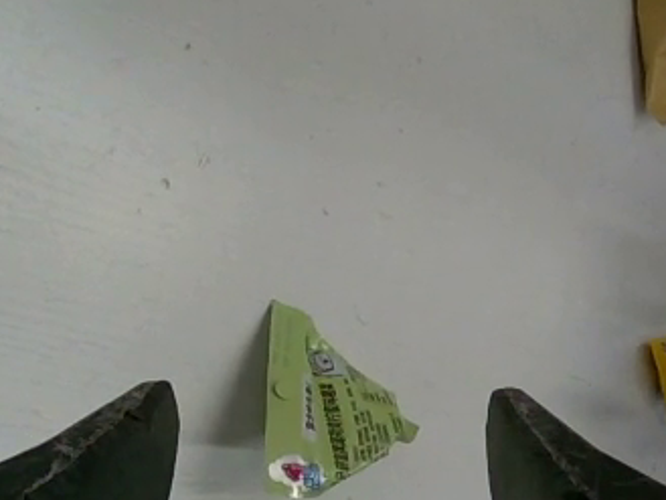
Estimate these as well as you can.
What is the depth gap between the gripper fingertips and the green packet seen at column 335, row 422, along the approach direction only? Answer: approximately 95 millimeters
